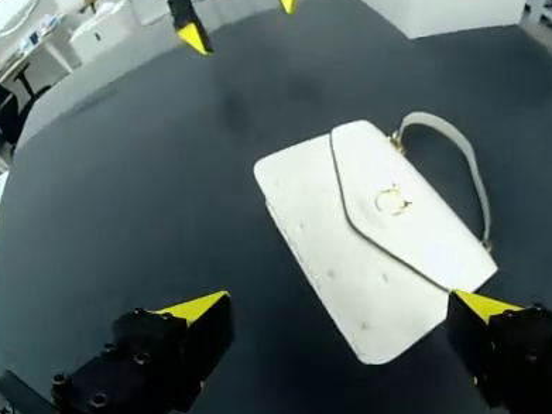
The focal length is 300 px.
Q: Can you tell if the surface at column 405, row 74 is more than 70 centimetres away from the camera?
A: no
Q: Depth reading at the bag at column 364, row 236? Round it. Say it as you would aloud.
A: twenty-two centimetres
Q: Which is more close to camera, the surface at column 209, row 81 or the surface at column 95, row 199?
A: the surface at column 95, row 199
Q: What is the true 3D distance from the surface at column 95, row 199 to the bag at column 364, row 236? Round it. Say it as you would aloud.
A: thirty-nine centimetres
Q: Quick one: depth of the surface at column 390, row 372? Round it. Say it as you would aloud.
A: twenty-one centimetres
Q: Distance of the surface at column 219, row 139 from the lens? Round it. Say it as you would aloud.
A: thirty-nine centimetres
Q: Length of the straight line joining the surface at column 209, row 81 and the surface at column 405, row 74? Round it. Say it as you would aloud.
A: thirty-two centimetres
Q: How far off is the surface at column 338, row 274 from whoever took this picture? Round it. Say it as you would aloud.
A: twenty-one centimetres
